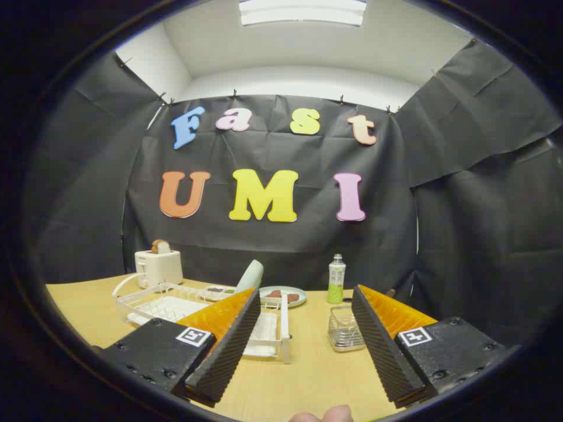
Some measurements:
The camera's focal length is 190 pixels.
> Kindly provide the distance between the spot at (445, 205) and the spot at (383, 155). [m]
0.54 metres.
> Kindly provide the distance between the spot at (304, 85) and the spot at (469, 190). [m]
1.49 metres.
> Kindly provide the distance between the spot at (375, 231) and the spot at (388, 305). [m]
0.96 metres.
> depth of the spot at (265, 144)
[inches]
41 inches.
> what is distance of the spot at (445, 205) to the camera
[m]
0.68 metres.
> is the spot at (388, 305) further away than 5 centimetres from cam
Yes.
